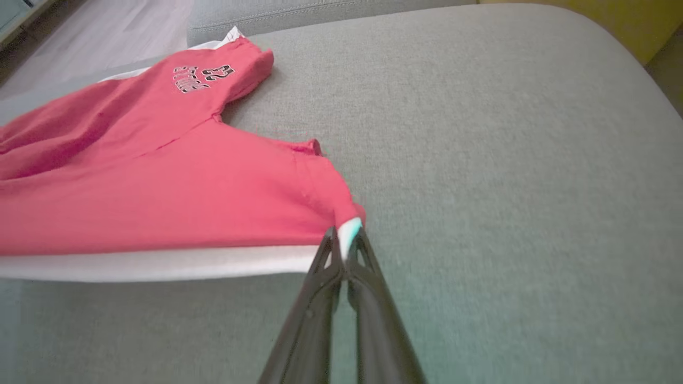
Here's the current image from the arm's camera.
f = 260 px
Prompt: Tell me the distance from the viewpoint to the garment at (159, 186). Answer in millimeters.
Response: around 219 millimeters

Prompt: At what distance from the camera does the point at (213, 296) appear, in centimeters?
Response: around 19.8 centimeters

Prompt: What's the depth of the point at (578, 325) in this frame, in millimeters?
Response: around 161 millimeters

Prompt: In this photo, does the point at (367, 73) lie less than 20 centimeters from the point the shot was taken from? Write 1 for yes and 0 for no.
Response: 0

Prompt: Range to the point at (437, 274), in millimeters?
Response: around 183 millimeters

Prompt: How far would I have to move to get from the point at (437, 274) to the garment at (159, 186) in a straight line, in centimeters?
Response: around 23.2 centimeters

